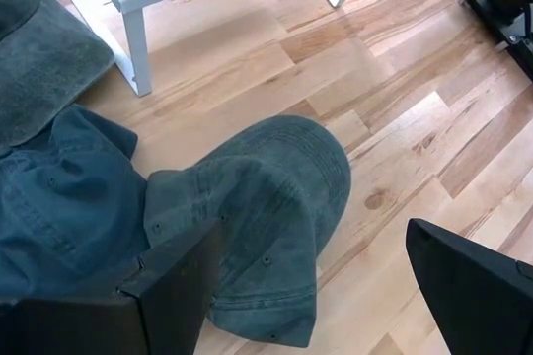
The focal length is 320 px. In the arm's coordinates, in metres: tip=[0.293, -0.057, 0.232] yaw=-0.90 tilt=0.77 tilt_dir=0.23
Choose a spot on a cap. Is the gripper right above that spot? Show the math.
Cap: pixel (56, 187)
Spot straight below the gripper: (204, 272)
Gap right in the picture ≈ -0.125 m
Gap up in the picture ≈ 0.057 m
Picture right, in the arm's axes = (cos(yaw), sin(yaw)) = (cos(-0.90), sin(-0.90)) = (0.622, -0.783)
Picture up, in the arm's axes = (-sin(yaw), cos(yaw)) = (0.783, 0.622)
Move = gap right · picture right + gap up · picture up = -0.125 · (0.622, -0.783) + 0.057 · (0.783, 0.622) = (-0.033, 0.133) m
Goal = tip + move = (0.293, -0.057) + (-0.033, 0.133) = (0.260, 0.076) m
Distance to move = √((-0.033)² + 0.133²) = 0.137 m
Lined up (within 0.02 m)? 0.137 ≥ 0.02, so no
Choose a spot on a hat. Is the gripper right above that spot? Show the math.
Hat: pixel (37, 55)
Spot straight below the gripper: (204, 272)
Gap right in the picture ≈ -0.168 m
Gap up in the picture ≈ 0.183 m
Picture right, in the arm's axes = (cos(yaw), sin(yaw)) = (cos(-0.90), sin(-0.90)) = (0.622, -0.783)
Picture up, in the arm's axes = (-sin(yaw), cos(yaw)) = (0.783, 0.622)
Move = gap right · picture right + gap up · picture up = -0.168 · (0.622, -0.783) + 0.183 · (0.783, 0.622) = (0.039, 0.245) m
Goal = tip + move = (0.293, -0.057) + (0.039, 0.245) = (0.332, 0.188) m
Distance to move = √(0.039² + 0.245²) = 0.248 m
Lined up (within 0.02 m)? 0.248 ≥ 0.02, so no
